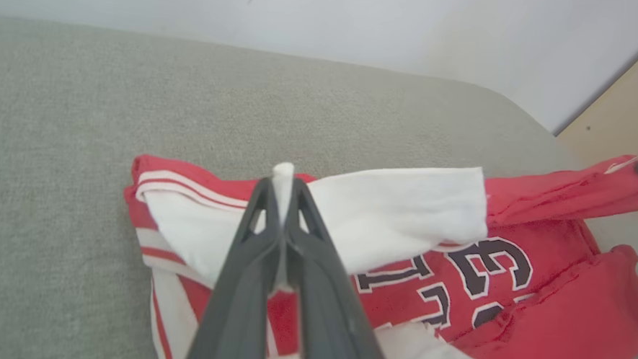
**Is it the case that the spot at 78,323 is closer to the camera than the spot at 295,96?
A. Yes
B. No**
A

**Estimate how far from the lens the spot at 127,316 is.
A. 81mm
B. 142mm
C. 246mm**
B

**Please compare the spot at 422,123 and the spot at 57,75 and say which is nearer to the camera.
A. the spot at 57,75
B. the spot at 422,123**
A

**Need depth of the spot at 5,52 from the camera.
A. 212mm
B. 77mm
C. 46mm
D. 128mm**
A

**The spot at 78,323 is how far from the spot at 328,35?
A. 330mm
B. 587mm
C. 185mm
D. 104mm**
B

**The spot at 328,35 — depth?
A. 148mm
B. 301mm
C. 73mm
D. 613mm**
D

